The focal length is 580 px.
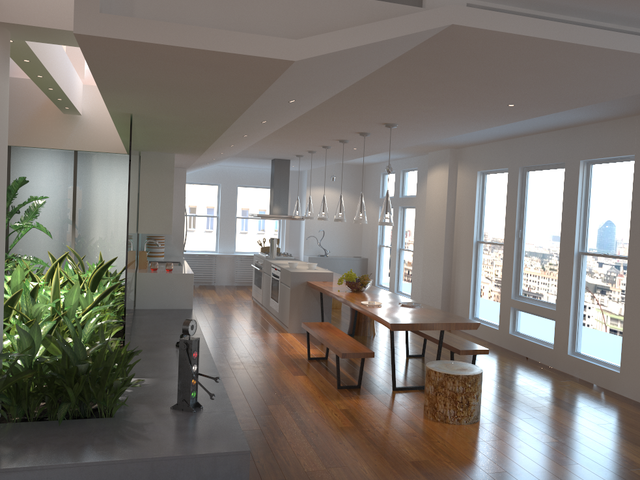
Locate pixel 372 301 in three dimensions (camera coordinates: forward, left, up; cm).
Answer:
(604, -55, -65)

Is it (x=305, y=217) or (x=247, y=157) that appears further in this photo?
(x=247, y=157)

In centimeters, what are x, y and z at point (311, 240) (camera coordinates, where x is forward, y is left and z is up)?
(1229, 18, -1)

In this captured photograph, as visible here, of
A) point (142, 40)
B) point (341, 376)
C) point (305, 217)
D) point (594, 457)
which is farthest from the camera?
point (305, 217)

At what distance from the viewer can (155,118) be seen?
429cm

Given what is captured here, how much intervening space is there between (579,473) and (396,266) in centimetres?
713

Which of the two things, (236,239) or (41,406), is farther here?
(236,239)

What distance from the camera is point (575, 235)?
247 inches

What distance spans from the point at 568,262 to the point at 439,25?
450cm

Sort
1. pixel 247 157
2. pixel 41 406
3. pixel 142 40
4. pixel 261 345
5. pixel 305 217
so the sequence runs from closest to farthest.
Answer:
pixel 142 40, pixel 41 406, pixel 261 345, pixel 305 217, pixel 247 157

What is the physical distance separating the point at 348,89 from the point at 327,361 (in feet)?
10.8

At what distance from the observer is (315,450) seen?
3969 millimetres

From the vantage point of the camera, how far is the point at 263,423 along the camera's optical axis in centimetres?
444

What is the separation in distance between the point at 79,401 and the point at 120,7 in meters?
2.29

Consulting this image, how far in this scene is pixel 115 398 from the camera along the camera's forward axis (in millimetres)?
3391

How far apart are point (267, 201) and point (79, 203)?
5.65 metres

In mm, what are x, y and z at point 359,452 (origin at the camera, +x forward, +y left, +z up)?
(3966, -273, -1457)

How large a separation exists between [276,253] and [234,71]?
22.8ft

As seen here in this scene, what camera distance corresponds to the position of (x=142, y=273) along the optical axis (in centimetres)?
698

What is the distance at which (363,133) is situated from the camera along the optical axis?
626 cm

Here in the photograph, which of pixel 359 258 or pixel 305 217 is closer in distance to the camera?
pixel 305 217

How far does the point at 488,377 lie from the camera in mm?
6020

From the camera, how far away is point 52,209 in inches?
286
